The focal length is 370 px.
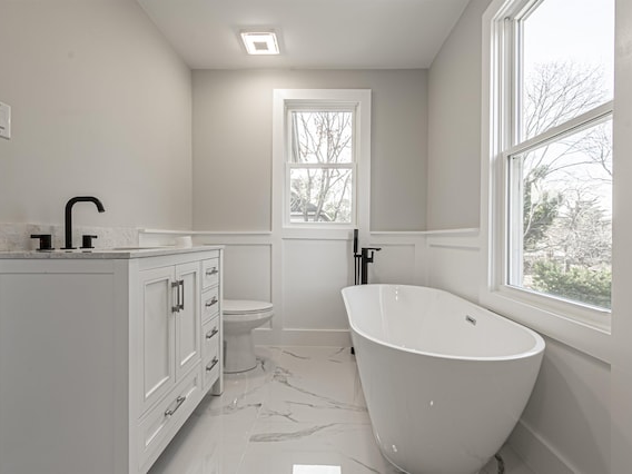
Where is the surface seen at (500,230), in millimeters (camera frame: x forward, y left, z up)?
(2017, -992, 33)

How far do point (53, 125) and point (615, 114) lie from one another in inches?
84.0

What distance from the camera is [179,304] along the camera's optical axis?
1.62m

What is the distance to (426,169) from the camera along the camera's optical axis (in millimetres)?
3271

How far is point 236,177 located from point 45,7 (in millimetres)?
1836

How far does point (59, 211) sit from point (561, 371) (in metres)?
2.18

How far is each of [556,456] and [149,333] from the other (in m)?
1.61

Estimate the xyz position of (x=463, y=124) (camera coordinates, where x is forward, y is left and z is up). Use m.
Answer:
(2.47, -0.97, 0.75)

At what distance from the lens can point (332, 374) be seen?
2625mm

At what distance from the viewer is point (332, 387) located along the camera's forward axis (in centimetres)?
239

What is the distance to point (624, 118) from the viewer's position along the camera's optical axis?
1.11 metres

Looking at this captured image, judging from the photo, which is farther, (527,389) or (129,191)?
(129,191)

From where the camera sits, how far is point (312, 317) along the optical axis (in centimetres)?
329

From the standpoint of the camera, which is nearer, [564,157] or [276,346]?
[564,157]

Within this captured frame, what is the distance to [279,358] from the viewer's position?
2.95 metres

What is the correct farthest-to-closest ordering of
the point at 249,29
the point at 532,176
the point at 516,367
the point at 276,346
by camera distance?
the point at 276,346, the point at 249,29, the point at 532,176, the point at 516,367

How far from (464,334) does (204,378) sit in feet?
4.67

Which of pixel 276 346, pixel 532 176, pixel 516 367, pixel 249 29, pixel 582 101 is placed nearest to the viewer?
pixel 516 367

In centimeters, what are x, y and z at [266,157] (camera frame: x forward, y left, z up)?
(329, 44, 70)

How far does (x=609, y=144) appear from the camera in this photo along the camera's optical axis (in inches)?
51.4

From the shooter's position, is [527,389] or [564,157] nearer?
[527,389]

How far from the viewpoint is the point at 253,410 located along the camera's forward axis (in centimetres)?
208

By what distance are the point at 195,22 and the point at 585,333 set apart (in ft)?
9.40
